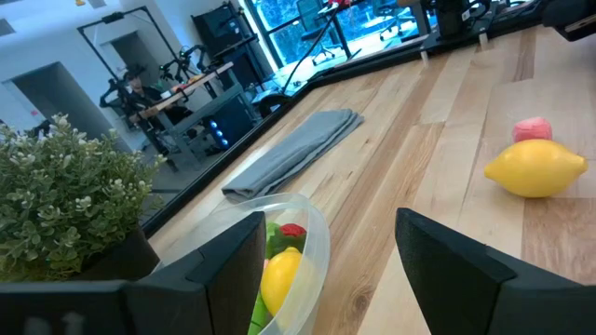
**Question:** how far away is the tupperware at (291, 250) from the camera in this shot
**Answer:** 24.5 centimeters

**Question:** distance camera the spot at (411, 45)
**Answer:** 68.4 centimeters

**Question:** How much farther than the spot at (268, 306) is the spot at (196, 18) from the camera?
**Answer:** 366.8 centimeters

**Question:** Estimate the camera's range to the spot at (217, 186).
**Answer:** 55.8 centimeters

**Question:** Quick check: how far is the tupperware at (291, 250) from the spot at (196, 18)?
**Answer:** 439.1 centimeters

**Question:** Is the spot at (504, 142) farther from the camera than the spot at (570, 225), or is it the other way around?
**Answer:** the spot at (504, 142)

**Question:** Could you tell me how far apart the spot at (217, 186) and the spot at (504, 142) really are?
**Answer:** 44.5 centimeters

